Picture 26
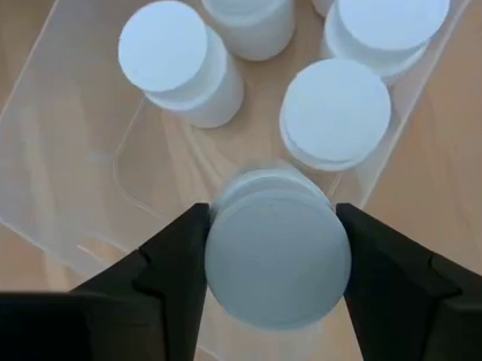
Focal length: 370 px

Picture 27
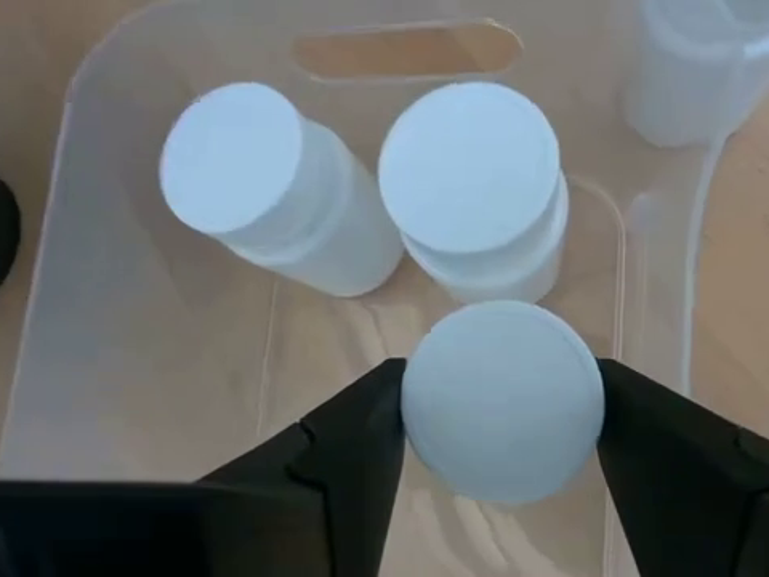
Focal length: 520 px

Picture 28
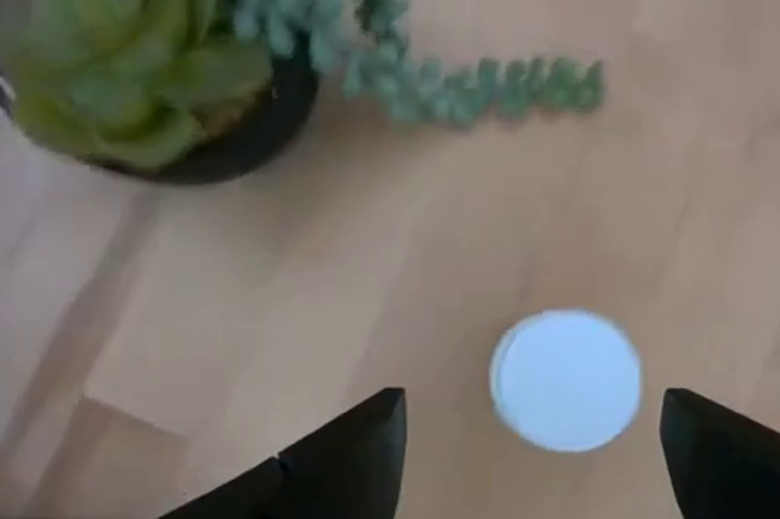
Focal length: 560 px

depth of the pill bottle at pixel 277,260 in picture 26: 8.7 cm
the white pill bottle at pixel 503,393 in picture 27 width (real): 3.6 cm
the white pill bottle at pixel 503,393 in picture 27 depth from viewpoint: 9.3 cm
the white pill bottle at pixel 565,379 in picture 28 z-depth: 13.6 cm
